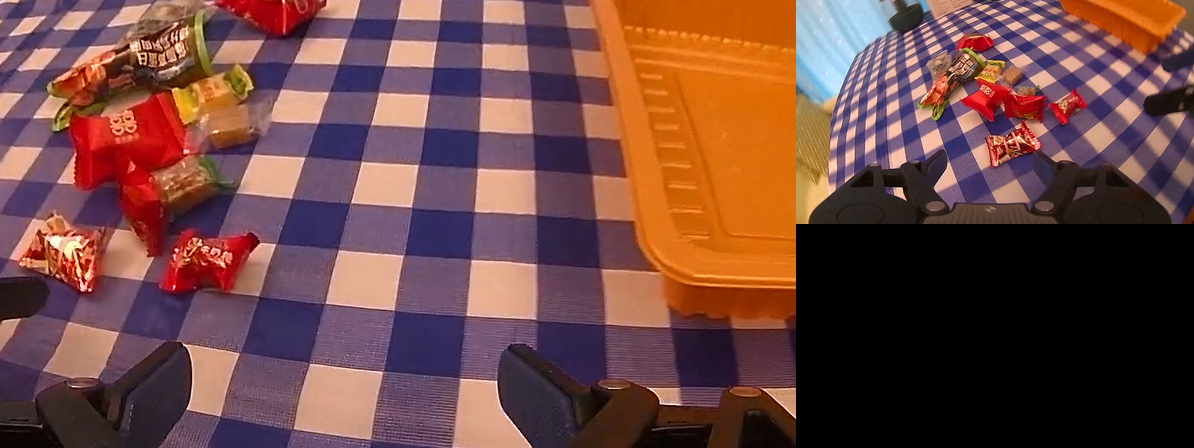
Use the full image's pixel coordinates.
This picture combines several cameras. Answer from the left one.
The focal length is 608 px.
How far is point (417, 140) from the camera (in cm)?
29.9
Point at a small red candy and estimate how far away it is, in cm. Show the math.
Pixel: (208, 259)
Endpoints: (208, 289), (210, 237)
Size in the image = √((210 − 208)² + (289 − 237)²) = 52 px
Physical size ≈ 2.2 cm
Distance from the camera = focal length × physical size ÷ size in the image = 608 × 2.2 ÷ 52 = 25.7 cm
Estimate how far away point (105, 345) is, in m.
0.237
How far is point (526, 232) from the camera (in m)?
0.252
